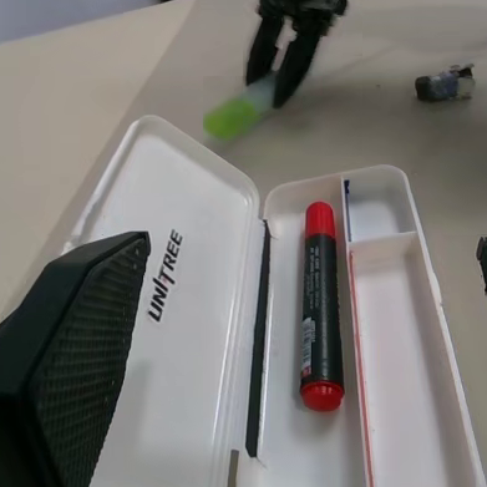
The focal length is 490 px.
Estimate the actual length of the green marker @ column 239, row 112. Answer in millimeters. Roughly is fine.
It measures roughly 60 mm.
How wide should I open the fingers to get around the slim red-ended marker @ column 320, row 382 (millimeters)? Roughly is fine.
About 15 mm across.
Measure how far the slim red-ended marker @ column 320, row 382 and the green marker @ column 239, row 112 are from each other. Answer in millimeters. Roughly is fine.
Around 250 mm, point to point.
Let me know the depth of the slim red-ended marker @ column 320, row 382. Answer in millimeters. Roughly is fine.
Roughly 184 mm from the viewpoint.
